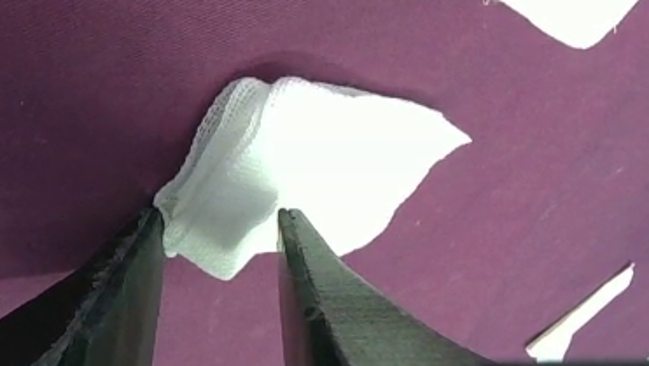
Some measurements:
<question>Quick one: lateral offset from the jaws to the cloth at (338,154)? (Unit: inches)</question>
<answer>Should be 1.0 inches right.</answer>
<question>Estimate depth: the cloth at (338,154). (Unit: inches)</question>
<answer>The camera is 6.1 inches from the cloth at (338,154).</answer>
